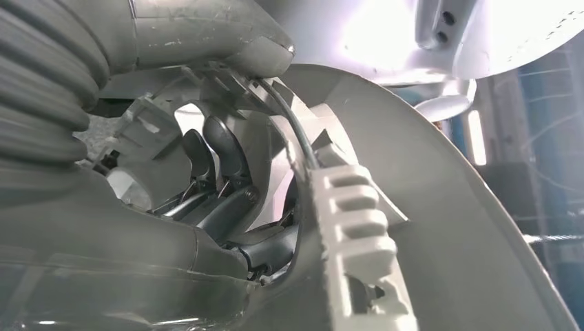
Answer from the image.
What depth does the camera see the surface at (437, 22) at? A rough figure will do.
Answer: Roughly 15 centimeters
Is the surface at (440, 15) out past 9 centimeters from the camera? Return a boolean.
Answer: True
